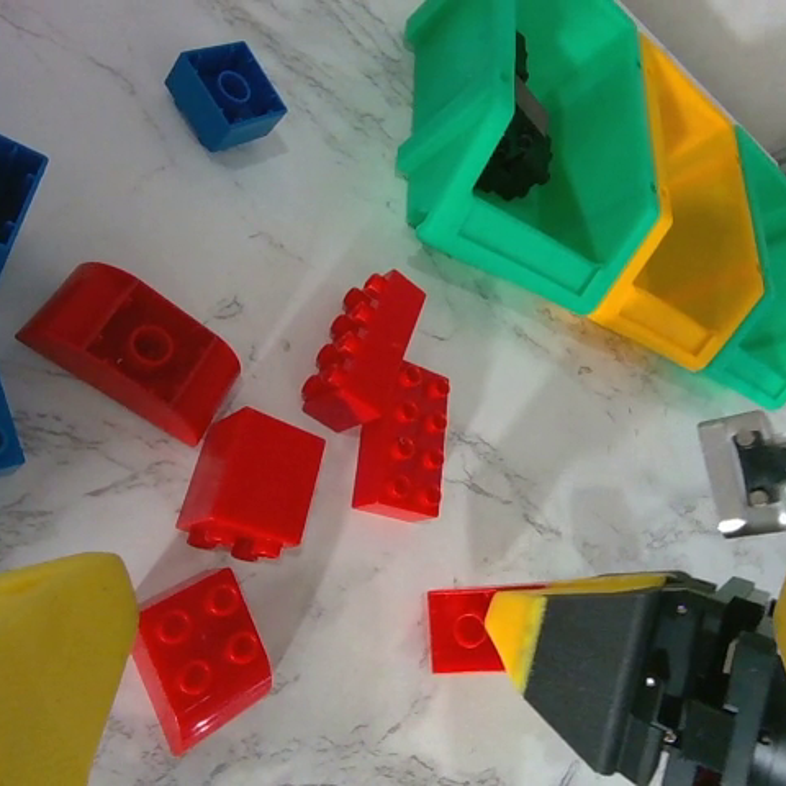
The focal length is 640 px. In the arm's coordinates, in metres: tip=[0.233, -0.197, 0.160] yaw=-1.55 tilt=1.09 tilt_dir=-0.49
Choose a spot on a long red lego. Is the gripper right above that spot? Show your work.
Long red lego: at (107, 326)
Where the gripper would land: (153, 606)
Offset right in the image ~ -0.028 m
Offset up in the image ~ 0.081 m
Image right, in the arm's axes = (cos(yaw), sin(yaw)) = (cos(-1.55), sin(-1.55)) = (0.021, -1.000)
Image up, in the arm's axes = (-sin(yaw), cos(yaw)) = (1.000, 0.021)
Move = offset right * image right + offset up * image up = -0.028 * (0.021, -1.000) + 0.081 * (1.000, 0.021) = (0.080, 0.030) m
Goal = tip + move = (0.233, -0.197) + (0.080, 0.030) = (0.313, -0.167) m
Distance to move = sqrt(0.080**2 + 0.030**2) = 0.085 m
Lined up (within 0.02 m)? 0.085 >= 0.02, so no
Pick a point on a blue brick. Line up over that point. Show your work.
Blue brick: at (218, 85)
Where the gripper would land: (153, 606)
Offset right in the image ~ -0.010 m, after correcting for the viewing angle (in raw pixels, the point is right of the landing spot)
Offset up in the image ~ 0.189 m
Image right, in the arm's axes = (cos(yaw), sin(yaw)) = (cos(-1.55), sin(-1.55)) = (0.021, -1.000)
Image up, in the arm's axes = (-sin(yaw), cos(yaw)) = (1.000, 0.021)
Move = offset right * image right + offset up * image up = -0.010 * (0.021, -1.000) + 0.189 * (1.000, 0.021) = (0.189, 0.014) m
Goal = tip + move = (0.233, -0.197) + (0.189, 0.014) = (0.422, -0.183) m
Distance to move = sqrt(0.189**2 + 0.014**2) = 0.190 m
Already lined up (within 0.02 m)? 0.190 >= 0.02, so no
